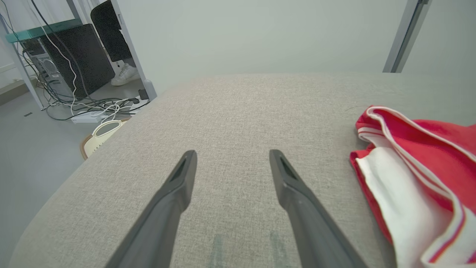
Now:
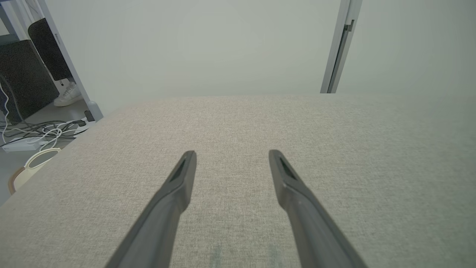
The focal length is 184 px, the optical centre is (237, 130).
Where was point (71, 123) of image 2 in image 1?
[127, 100]
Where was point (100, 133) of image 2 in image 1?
[166, 103]
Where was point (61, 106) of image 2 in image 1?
[117, 85]
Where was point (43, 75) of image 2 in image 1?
[103, 56]
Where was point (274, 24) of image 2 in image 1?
out of view
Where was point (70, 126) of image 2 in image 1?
[126, 103]
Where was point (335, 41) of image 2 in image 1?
[404, 16]
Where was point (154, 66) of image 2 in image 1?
[205, 45]
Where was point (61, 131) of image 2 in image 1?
[118, 107]
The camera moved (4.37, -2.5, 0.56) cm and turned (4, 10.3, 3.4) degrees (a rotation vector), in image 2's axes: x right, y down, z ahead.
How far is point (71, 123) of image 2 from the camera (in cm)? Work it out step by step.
In image 1: (127, 100)
Lens distortion: too large to triangulate
Depth by eye: about 106.7 cm
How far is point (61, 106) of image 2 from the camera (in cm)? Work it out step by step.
In image 1: (117, 85)
Lens distortion: too large to triangulate
Depth by eye: about 132.8 cm
